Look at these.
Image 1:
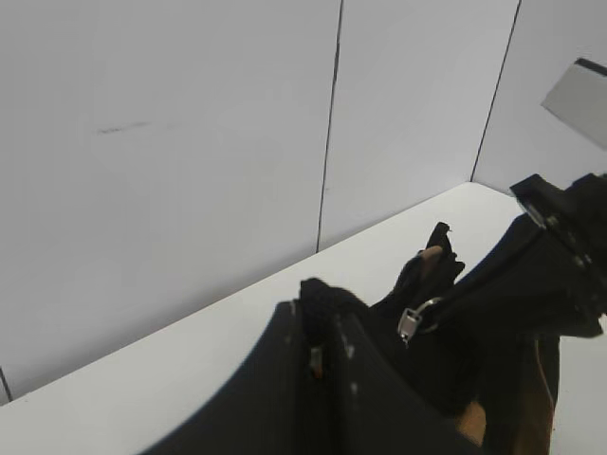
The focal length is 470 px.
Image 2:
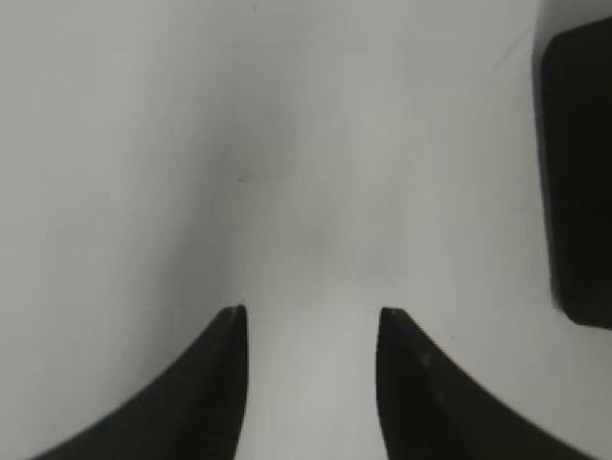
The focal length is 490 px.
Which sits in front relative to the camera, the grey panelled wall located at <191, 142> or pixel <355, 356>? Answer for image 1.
Of the grey panelled wall located at <191, 142> and pixel <355, 356>, nearest the camera position is pixel <355, 356>.
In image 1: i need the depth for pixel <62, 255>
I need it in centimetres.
Judging by eye, pixel <62, 255> is 42.2cm from the camera.
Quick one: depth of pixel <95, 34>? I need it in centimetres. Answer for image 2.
Relative to the camera, pixel <95, 34> sits at a depth of 26.4cm.
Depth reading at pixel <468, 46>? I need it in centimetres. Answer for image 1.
The estimated depth of pixel <468, 46> from the camera is 74.2cm.
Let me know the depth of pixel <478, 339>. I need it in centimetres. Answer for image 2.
From where the picture was taken, pixel <478, 339> is about 28.2cm away.
